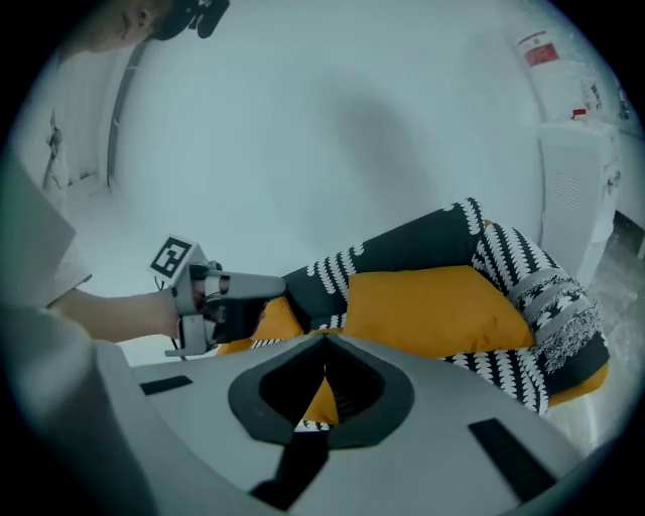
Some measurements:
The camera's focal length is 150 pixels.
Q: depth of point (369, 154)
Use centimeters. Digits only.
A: 46.7
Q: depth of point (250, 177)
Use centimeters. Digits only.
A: 60.6
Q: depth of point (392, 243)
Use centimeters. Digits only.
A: 57.8
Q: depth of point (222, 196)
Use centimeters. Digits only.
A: 68.6
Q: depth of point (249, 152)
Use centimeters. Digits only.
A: 54.0
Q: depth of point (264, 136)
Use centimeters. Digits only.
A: 49.3
